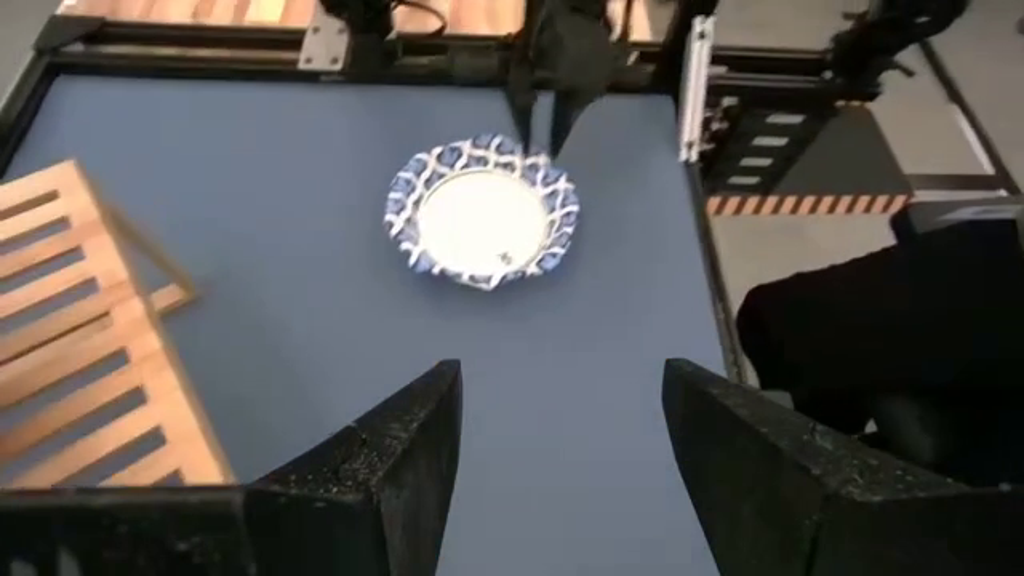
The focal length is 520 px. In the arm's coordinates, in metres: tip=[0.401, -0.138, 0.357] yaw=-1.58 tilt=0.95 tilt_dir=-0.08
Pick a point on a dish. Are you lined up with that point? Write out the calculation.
Dish: pixel (482, 213)
Spot straight below the gripper: (484, 569)
Error right in the picture ≈ -0.017 m
Error up in the picture ≈ 0.324 m
Picture right, in the arm's axes = (cos(yaw), sin(yaw)) = (cos(-1.58), sin(-1.58)) = (-0.009, -1.000)
Picture up, in the arm's axes = (-sin(yaw), cos(yaw)) = (1.000, -0.009)
Move = error right × picture right + error up × picture up = -0.017 × (-0.009, -1.000) + 0.324 × (1.000, -0.009) = (0.324, 0.014) m
New position = tip + move = (0.401, -0.138) + (0.324, 0.014) = (0.725, -0.124) m
Distance to move = √(0.324² + 0.014²) = 0.324 m
Lined up (within 0.02 m)? 0.324 ≥ 0.02, so no
